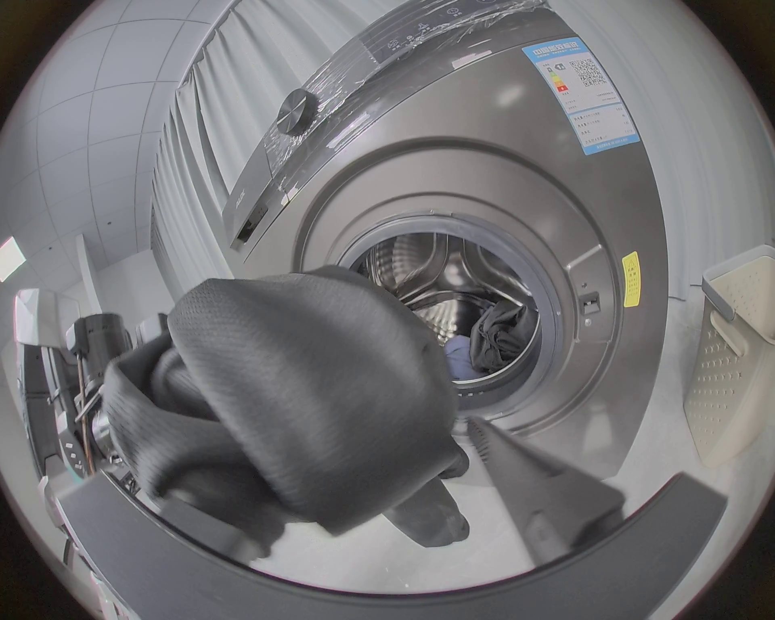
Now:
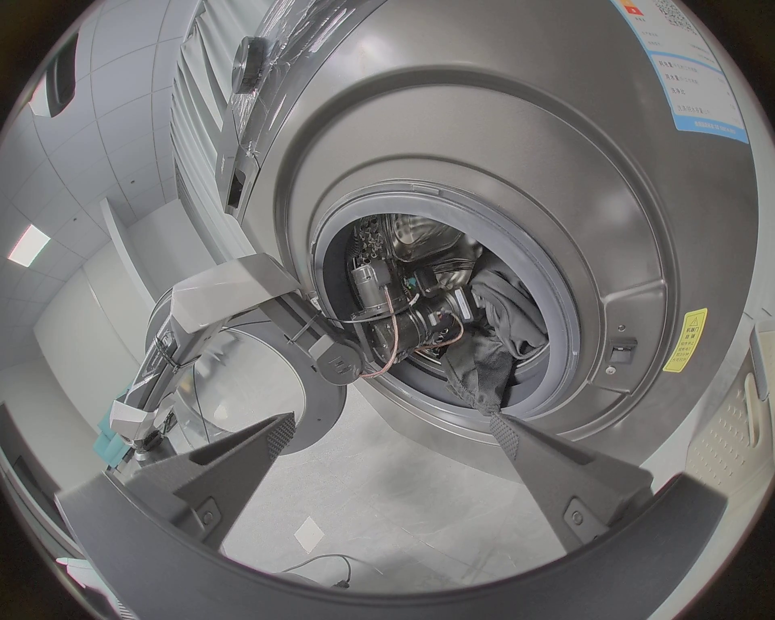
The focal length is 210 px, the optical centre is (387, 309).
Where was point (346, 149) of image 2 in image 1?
[378, 188]
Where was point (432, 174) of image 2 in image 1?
[444, 204]
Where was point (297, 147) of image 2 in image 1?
[334, 184]
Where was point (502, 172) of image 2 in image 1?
[489, 199]
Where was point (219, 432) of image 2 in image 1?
hidden
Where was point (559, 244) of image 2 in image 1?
[529, 238]
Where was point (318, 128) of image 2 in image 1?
[356, 171]
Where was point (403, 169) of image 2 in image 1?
[423, 201]
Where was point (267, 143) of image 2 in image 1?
[302, 180]
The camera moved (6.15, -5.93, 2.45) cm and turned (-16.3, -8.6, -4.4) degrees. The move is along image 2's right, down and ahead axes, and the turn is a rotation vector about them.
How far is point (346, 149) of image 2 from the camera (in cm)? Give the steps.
Same point in image 1: (378, 188)
Lens distortion: too large to triangulate
Depth ~ 13.5 cm
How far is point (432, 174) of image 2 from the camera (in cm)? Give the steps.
Same point in image 1: (444, 204)
Lens distortion: too large to triangulate
Depth ~ 11.8 cm
